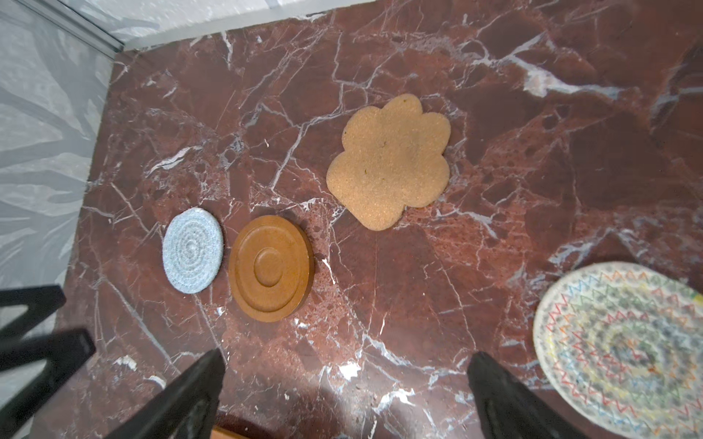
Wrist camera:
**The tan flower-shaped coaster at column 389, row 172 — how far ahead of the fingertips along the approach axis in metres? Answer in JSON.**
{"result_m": 0.173}

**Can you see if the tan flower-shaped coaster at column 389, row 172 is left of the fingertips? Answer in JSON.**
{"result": false}

